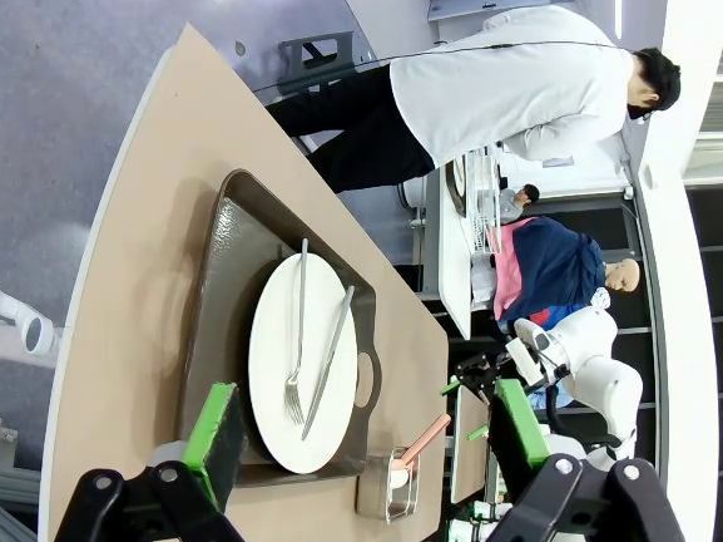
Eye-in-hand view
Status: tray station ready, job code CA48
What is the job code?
The job code is CA48.
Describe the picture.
A sideways view past green-tipped gripper fingers shows a brown tray on a tan table holding a white plate with a fork and knife, with people and a white robot arm in the background.
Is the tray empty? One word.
No
Is the gap between the camera and the spot at (57, 68) smaller than 800 millimeters? Write 1 for yes and 0 for no.
0
please estimate depth for the plate located at (276, 360)
In mm, please.
469 millimeters
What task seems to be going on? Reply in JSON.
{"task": "handling a plate and cutlery on a tray with a robot gripper"}
